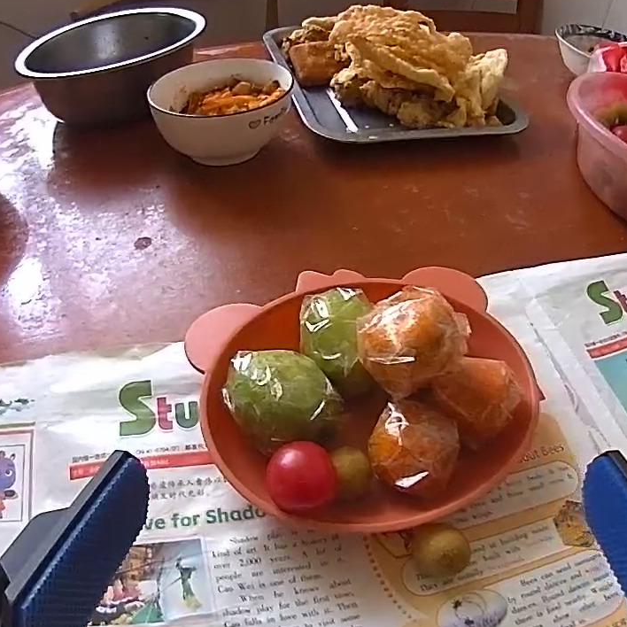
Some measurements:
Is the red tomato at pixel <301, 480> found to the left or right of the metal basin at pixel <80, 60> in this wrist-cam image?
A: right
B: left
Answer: A
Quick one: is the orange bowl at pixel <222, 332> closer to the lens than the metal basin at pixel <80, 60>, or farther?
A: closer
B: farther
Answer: A
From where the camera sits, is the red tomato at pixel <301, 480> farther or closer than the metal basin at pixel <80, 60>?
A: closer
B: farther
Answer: A
